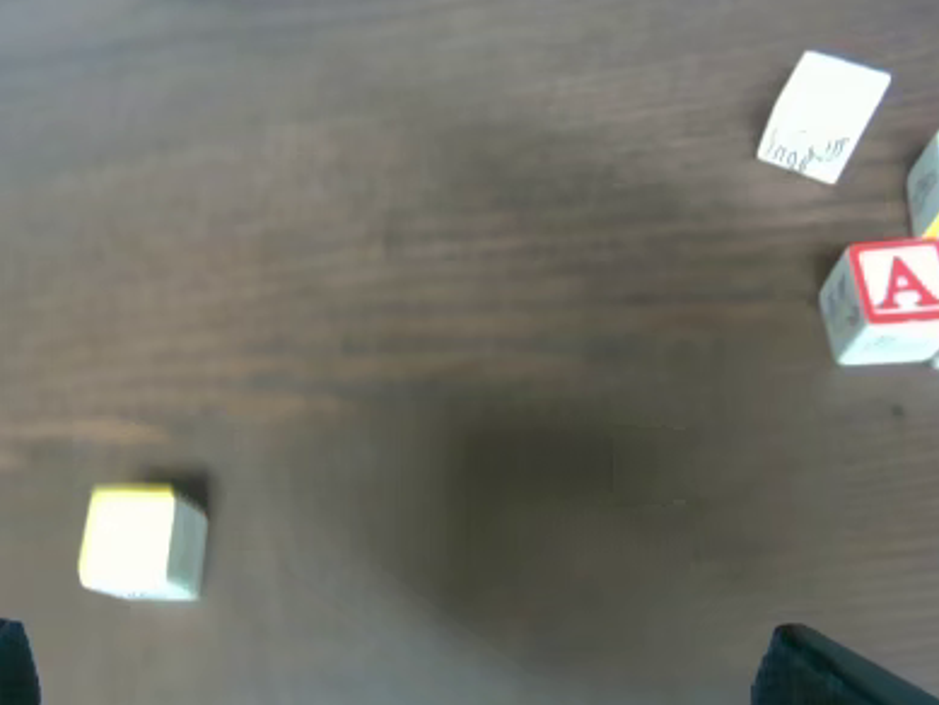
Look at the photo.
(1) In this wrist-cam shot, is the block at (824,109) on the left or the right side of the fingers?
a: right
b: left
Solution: a
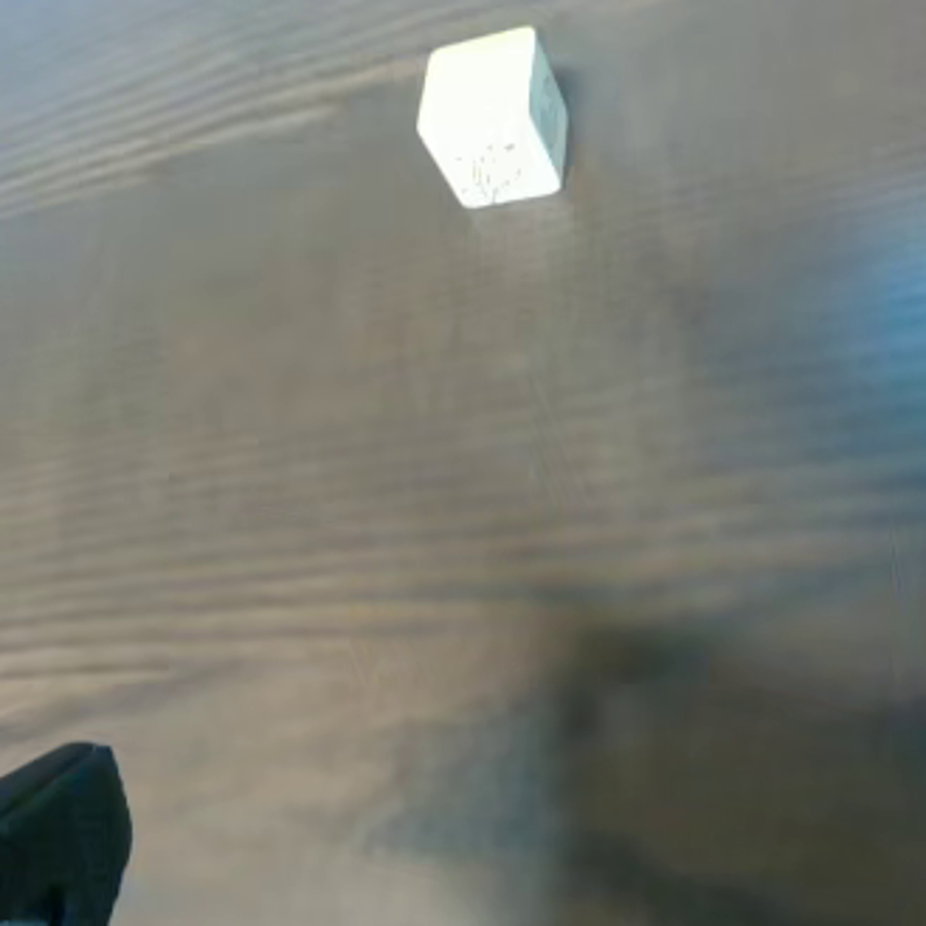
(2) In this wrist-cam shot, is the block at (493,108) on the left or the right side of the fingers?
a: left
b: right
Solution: a
